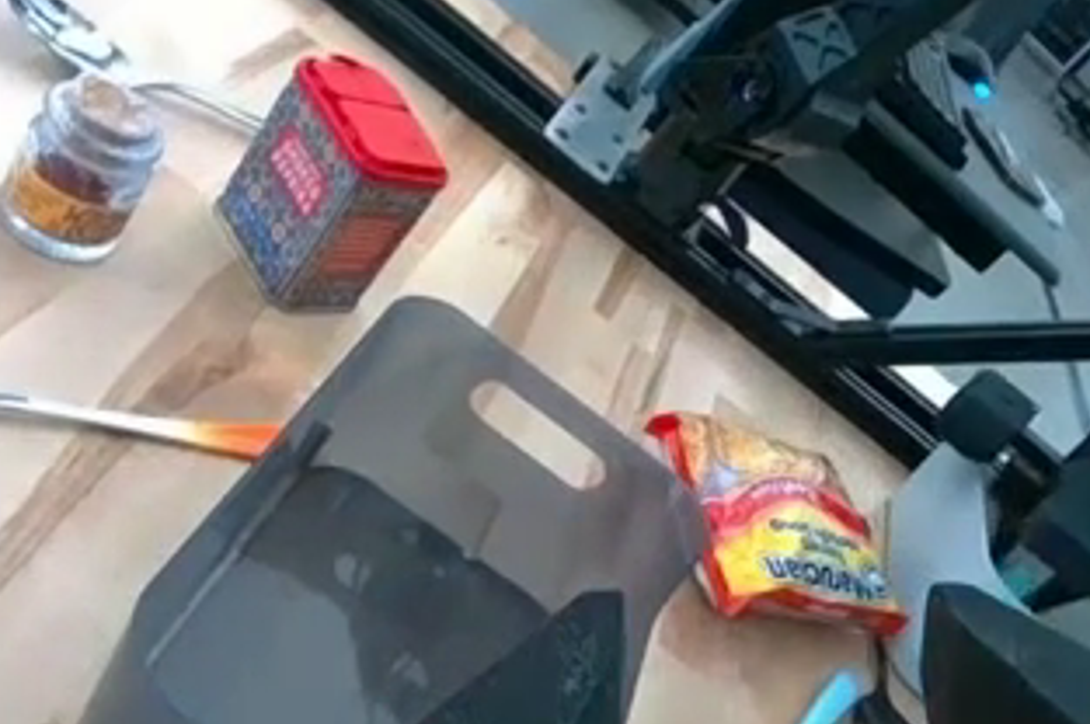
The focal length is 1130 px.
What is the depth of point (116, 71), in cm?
48.2
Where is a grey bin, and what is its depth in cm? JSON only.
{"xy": [402, 544], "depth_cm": 42.1}
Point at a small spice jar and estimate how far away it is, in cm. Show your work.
Position in the image: (92, 147)
Endpoints: (40, 252), (122, 87)
Size in pixels = √((122 − 40)² + (252 − 87)²) = 184 px
Actual size ≈ 6.6 cm
Depth = focal length × actual size ÷ size in pixels = 1130 × 6.6 ÷ 184 = 40.5 cm
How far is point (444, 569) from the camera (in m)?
0.43
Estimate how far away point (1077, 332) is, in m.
0.71
